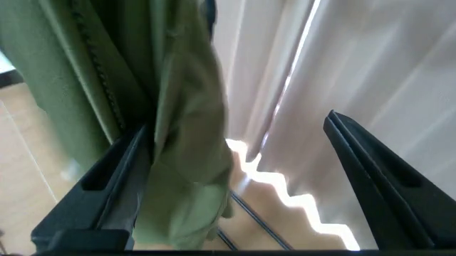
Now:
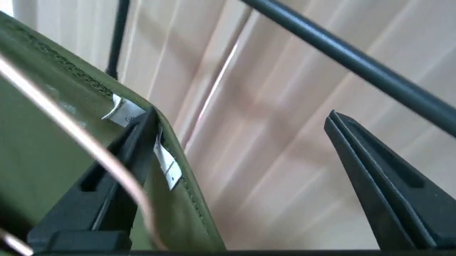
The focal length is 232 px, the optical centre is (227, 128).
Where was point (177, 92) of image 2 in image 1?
[269, 28]
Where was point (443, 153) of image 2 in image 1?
out of view
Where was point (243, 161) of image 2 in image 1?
[359, 90]
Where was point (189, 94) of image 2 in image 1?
[284, 25]
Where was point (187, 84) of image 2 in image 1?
[280, 15]
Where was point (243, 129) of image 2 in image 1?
[357, 50]
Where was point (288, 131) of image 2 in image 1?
[429, 34]
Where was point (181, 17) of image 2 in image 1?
out of view
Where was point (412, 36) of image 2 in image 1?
out of view
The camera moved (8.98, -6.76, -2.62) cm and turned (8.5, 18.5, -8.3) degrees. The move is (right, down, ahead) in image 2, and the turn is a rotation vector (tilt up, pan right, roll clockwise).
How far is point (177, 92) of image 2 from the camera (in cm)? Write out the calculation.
Match in image 1: (269, 28)
Lens distortion: small
With the camera's turn undone = (269, 28) rotated by (-8.5, -18.5, 8.3) degrees = (204, 69)
Disparity in x = 204 − 177 = 27 px
Pixels from centre = 204 − 227 = -23 px
Depth = (focal length × move right − pixels from centre × move ahead) / disparity = (232 × 8.98 − (-23) × (-2.62)) / 27 = (2083.36 − 60.26) / 27 = 2023.1 / 27 = 74.9 cm
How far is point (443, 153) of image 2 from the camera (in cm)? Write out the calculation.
Match in image 1: out of view, so can't triangulate
Depth ≈ 44.6 cm
